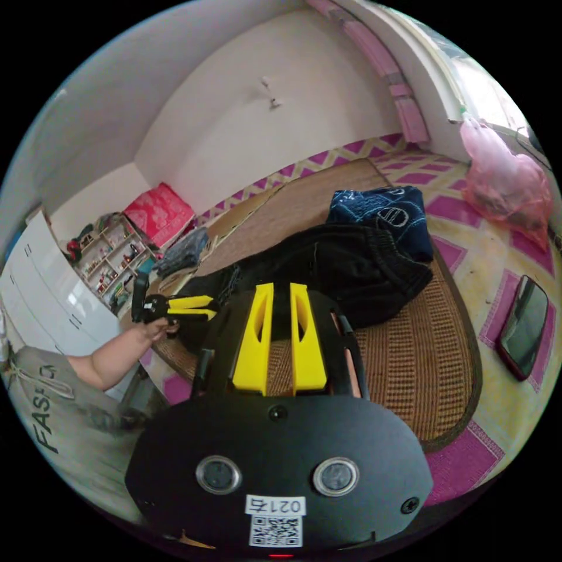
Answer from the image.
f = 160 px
Work out how far pixel 411,372 is from the camera's viewpoint. Measure in centimeters. Round it.
15 cm

What depth would a depth sensor at the camera report for pixel 381,258 in centimeters? Round it.
25 cm

So how far away from us is pixel 187,193 in this picture in centimeters? Round it.
226 cm

what is distance of pixel 413,239 to the camera
Measure in centimeters. Round it.
25 cm

Which lies at a shorter distance from the camera: pixel 420,331 or pixel 163,207?
pixel 420,331

In this picture, how far from the camera is pixel 244,261 in centimeters? Round it.
54 cm

Find the distance between pixel 244,261 and pixel 187,193. Measure in centimeters. Round it.
269 cm

